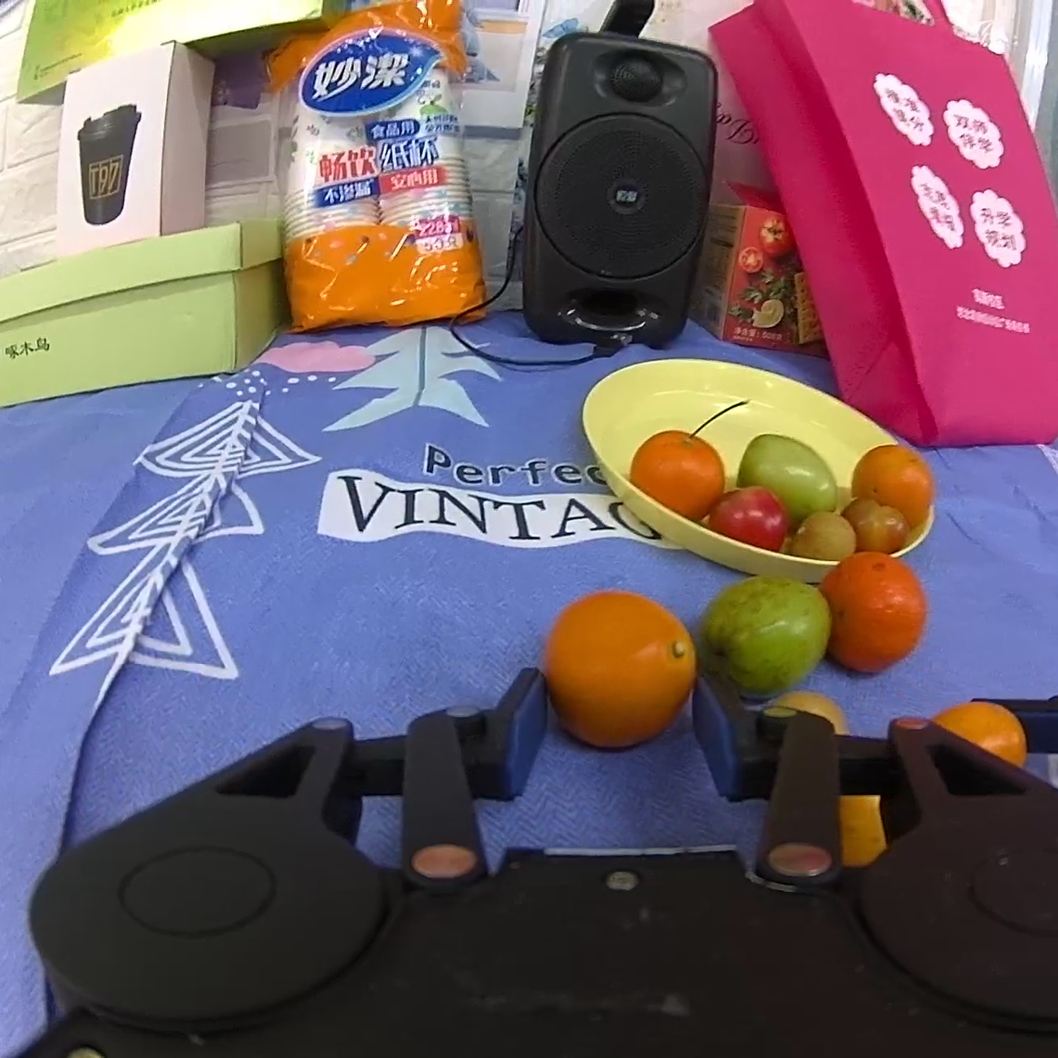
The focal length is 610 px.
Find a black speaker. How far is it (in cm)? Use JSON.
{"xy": [621, 159], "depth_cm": 34.5}
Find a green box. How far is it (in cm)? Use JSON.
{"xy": [196, 303], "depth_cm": 27.8}
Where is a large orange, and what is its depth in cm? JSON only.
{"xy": [617, 659], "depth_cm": 13.9}
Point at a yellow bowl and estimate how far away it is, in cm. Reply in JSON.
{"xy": [639, 402], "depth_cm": 33.1}
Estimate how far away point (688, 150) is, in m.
0.349
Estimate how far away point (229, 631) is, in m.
0.163
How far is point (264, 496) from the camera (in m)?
0.220
